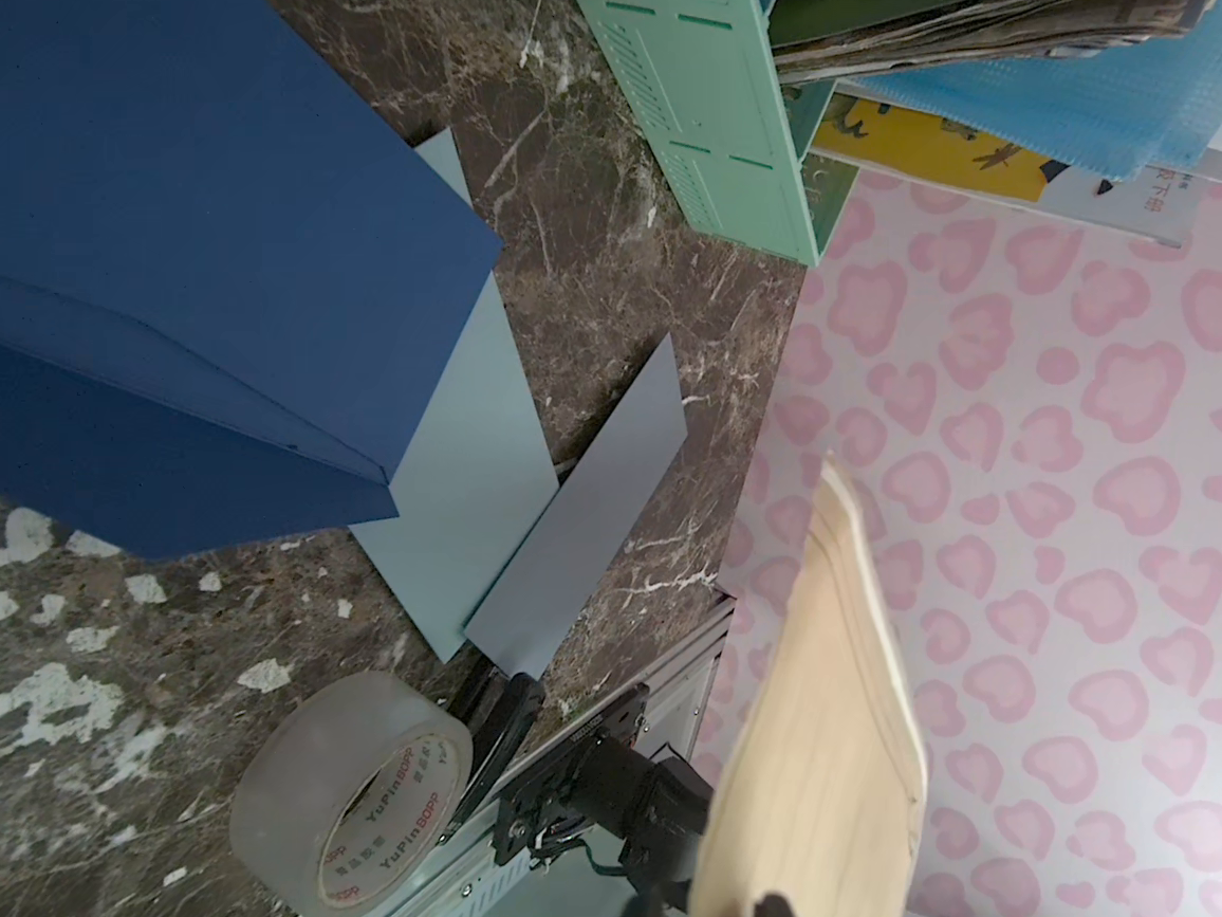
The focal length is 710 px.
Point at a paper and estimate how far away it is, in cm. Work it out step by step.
Pixel: (520, 624)
Endpoints: (495, 662), (680, 389)
Span in pixels = sqrt((680 - 495)**2 + (662 - 389)**2) = 330 px
Physical span ~ 21.3 cm
Distance = focal length * physical span / span in pixels = 710 * 21.3 / 330 = 45.8 cm
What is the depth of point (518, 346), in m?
0.35
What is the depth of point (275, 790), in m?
0.29
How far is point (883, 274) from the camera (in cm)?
73.5
